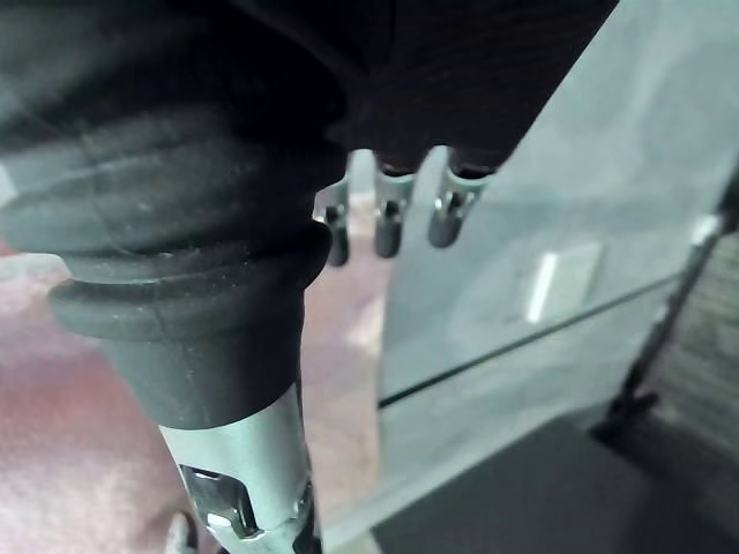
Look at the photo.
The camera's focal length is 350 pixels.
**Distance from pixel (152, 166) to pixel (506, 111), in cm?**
6.9 cm

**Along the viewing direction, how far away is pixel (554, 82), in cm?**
7.0 cm

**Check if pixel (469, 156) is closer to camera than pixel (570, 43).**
no

